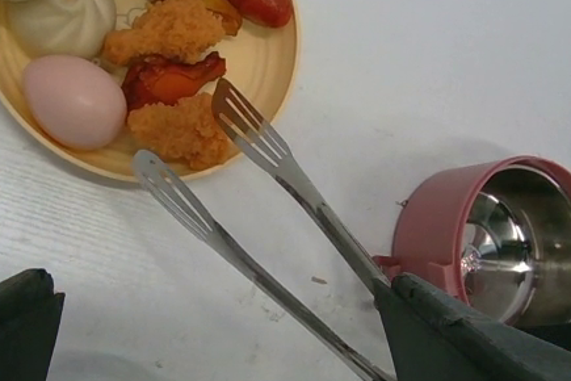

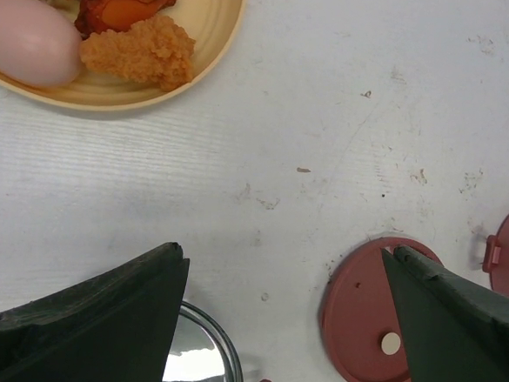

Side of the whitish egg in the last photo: left.
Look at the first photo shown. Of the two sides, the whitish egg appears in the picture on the left.
